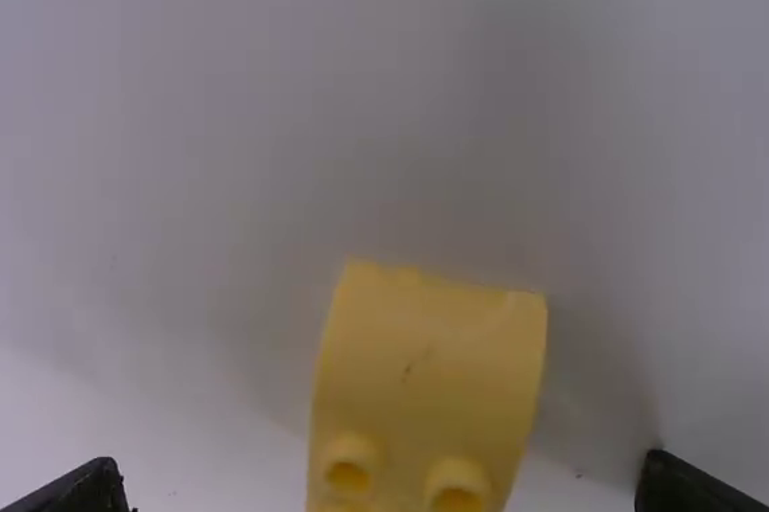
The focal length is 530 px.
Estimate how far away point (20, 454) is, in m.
0.134
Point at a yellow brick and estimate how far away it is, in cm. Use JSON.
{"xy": [420, 380], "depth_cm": 7.5}
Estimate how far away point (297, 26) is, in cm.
7.1
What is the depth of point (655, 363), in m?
0.086
